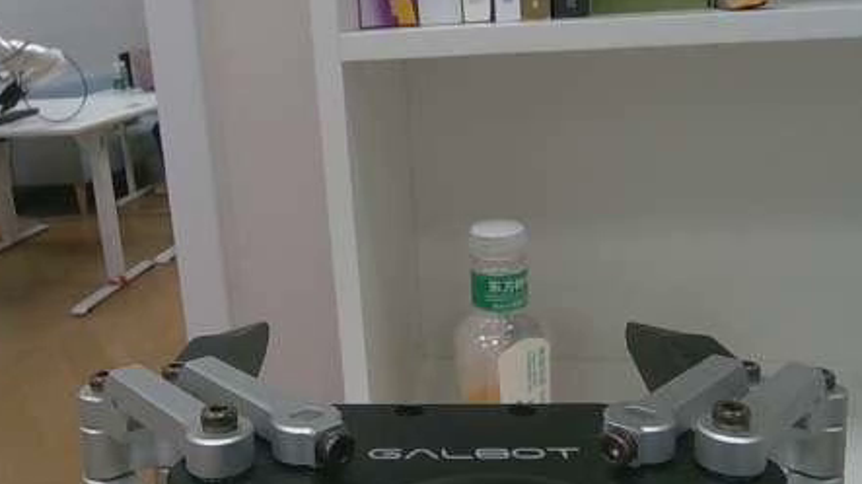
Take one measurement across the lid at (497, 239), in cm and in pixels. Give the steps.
Real span ≈ 3.9 cm
Edge pixels: (469, 239), (526, 239)
Apparent span = 526 − 469 = 57 px
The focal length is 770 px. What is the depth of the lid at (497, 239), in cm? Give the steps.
Distance = focal length × real span ÷ apparent span = 770 × 3.9 ÷ 57 = 52.7 cm
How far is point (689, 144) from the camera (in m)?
0.71
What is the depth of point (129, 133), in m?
4.75
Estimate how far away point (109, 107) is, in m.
3.45
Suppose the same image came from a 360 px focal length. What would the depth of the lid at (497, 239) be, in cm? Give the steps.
Distance = focal length × real span ÷ apparent span = 360 × 3.9 ÷ 57 = 24.6 cm
